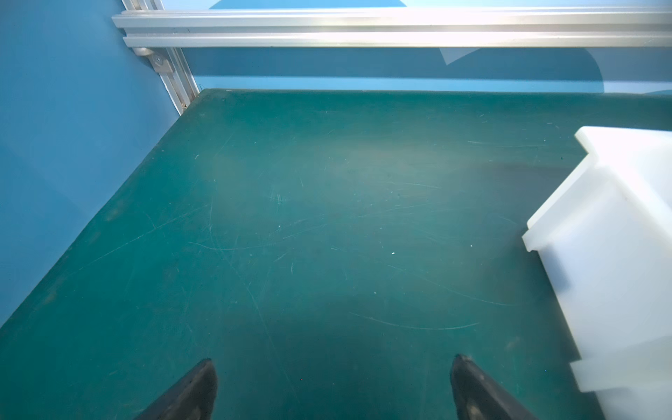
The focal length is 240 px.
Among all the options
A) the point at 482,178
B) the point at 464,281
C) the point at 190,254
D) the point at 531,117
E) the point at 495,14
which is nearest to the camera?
the point at 464,281

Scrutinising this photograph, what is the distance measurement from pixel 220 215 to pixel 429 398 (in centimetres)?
20.7

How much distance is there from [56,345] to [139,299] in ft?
0.17

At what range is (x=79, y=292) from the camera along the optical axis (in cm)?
17.7

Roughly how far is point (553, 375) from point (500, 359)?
29 millimetres

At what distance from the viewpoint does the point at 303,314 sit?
163 millimetres

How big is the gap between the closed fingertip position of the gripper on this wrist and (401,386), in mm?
71

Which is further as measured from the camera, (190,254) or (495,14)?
(495,14)

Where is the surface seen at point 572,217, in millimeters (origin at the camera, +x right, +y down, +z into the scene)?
(152, -4, 148)

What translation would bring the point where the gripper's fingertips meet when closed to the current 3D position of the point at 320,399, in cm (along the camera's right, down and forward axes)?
(-0.7, 4.3, 4.1)

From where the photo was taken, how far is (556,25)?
10.15 inches

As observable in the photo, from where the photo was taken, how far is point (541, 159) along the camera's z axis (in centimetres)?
25.1

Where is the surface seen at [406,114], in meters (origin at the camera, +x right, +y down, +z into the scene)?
(0.098, -0.136, 0.312)

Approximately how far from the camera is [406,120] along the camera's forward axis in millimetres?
303

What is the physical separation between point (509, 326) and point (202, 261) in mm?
228

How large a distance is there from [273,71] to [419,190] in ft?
0.96

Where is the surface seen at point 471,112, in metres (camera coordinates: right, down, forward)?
(0.183, -0.138, 0.310)

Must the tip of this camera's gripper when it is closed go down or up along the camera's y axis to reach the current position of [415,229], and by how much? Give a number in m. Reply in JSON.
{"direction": "up", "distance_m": 0.046}

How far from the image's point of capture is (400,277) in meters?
0.18

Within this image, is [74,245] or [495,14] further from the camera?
[495,14]

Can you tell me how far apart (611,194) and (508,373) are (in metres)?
0.11

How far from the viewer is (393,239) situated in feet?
0.65

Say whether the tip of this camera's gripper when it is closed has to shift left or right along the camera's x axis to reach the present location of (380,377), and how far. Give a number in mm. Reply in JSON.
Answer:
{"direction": "right", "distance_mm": 29}

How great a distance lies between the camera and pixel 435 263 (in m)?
0.18

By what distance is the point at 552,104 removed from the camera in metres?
0.32

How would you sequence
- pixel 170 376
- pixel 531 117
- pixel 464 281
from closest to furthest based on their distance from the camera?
pixel 170 376
pixel 464 281
pixel 531 117

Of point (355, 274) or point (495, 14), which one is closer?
point (355, 274)
